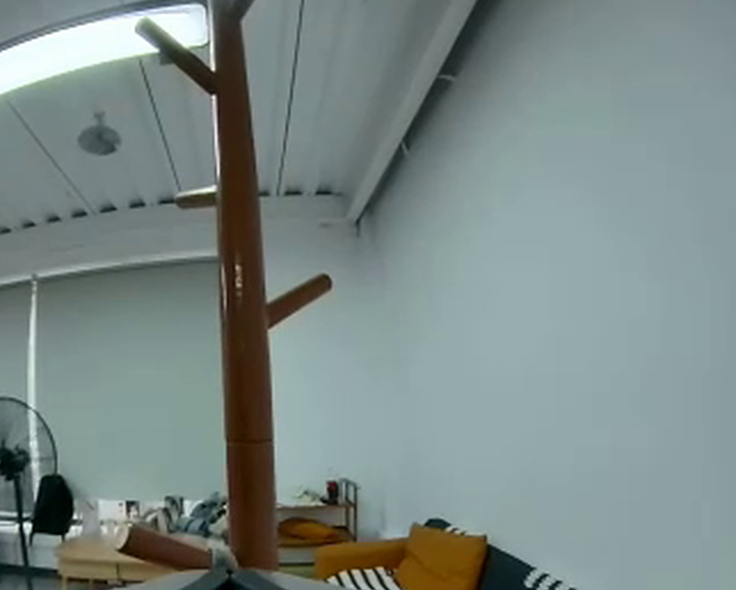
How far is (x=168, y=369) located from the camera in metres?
2.170

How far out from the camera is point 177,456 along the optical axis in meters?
1.986

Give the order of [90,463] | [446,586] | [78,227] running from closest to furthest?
[446,586]
[90,463]
[78,227]

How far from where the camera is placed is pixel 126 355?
210.2 centimetres

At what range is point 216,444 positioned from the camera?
82.84 inches

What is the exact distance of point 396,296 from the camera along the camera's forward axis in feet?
7.871

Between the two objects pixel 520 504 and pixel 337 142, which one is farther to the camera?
pixel 337 142

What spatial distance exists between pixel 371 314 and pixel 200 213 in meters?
1.505

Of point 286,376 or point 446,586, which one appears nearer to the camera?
point 446,586

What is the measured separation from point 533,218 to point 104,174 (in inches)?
94.16

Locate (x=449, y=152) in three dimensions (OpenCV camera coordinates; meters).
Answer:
(0.423, -0.716, 1.846)

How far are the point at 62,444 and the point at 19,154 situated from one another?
2.100 metres

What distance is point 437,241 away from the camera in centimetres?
196.0

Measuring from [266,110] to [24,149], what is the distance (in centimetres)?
144.4

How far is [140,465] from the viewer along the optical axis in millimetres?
1874

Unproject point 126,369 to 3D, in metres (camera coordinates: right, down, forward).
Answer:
(-1.739, 0.475, 2.070)

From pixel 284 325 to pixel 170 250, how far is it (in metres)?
1.045

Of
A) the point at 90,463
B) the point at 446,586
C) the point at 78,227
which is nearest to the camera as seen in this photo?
the point at 446,586

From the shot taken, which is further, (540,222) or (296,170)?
(296,170)

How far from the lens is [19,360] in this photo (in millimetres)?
1780

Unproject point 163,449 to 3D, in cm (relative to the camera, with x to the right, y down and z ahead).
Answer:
(-141.7, 106.4, 196.9)

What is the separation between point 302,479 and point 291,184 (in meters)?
2.130

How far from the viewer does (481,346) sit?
157.7 centimetres
